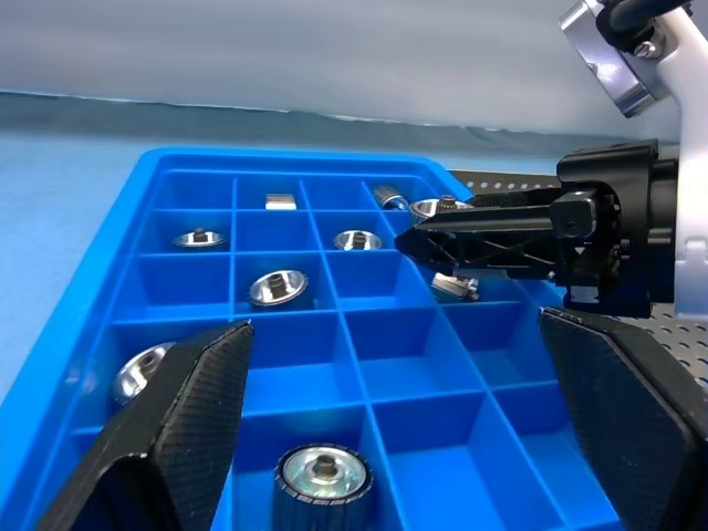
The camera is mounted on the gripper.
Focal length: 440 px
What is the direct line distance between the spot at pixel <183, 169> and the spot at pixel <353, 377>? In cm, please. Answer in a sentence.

The distance is about 21.5 cm.

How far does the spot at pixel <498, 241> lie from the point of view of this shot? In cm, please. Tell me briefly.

About 17.3 cm.

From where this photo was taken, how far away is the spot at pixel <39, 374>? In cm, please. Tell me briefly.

Maybe 14.0 cm.

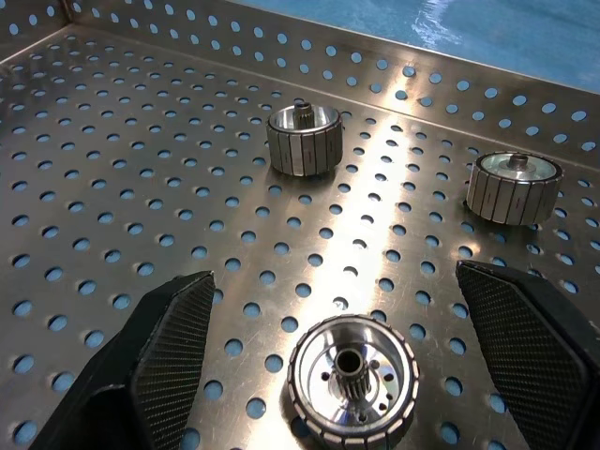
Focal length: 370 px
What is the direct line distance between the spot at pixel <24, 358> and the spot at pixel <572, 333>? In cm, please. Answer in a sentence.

The distance is about 15.9 cm.

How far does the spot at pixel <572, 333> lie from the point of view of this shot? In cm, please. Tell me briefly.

About 6.4 cm.

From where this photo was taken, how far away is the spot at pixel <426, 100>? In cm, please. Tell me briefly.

Maybe 21.6 cm.

